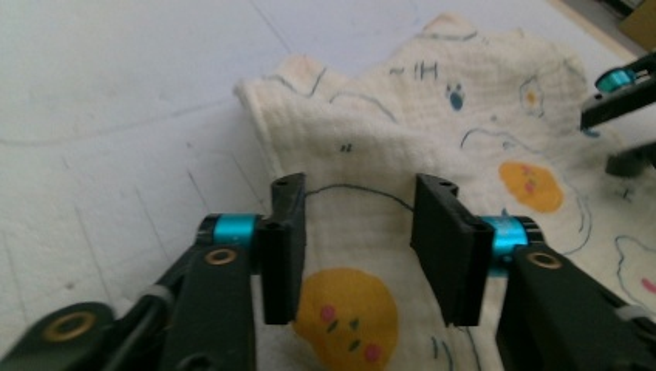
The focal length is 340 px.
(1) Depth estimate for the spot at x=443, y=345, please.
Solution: about 10.1 centimetres
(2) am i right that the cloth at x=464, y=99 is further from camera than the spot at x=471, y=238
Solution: yes
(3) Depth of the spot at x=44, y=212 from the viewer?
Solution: about 11.2 centimetres
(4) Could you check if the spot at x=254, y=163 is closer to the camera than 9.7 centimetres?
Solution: no
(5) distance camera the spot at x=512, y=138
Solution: about 20.1 centimetres
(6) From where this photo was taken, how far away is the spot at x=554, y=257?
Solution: about 6.9 centimetres
